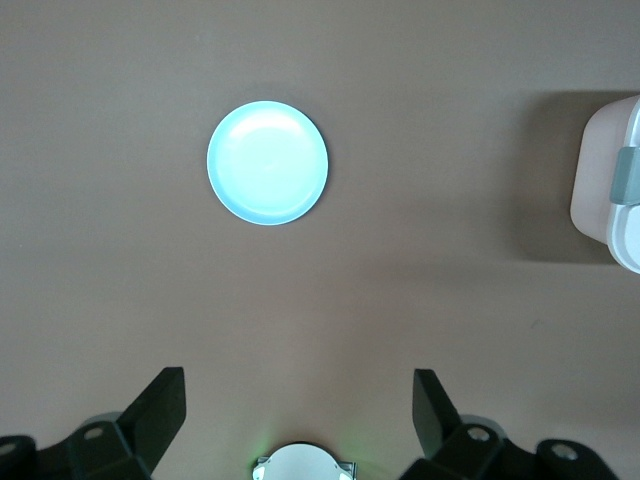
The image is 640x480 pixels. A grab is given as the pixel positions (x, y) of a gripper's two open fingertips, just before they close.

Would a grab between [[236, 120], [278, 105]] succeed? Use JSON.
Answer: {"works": false, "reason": "too_narrow"}

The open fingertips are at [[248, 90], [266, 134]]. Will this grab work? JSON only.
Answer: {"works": true}

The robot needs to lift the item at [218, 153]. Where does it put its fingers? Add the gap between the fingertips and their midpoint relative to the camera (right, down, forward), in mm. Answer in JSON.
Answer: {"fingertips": [[251, 97], [259, 129]], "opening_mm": 48, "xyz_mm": [-101, -196, 581]}

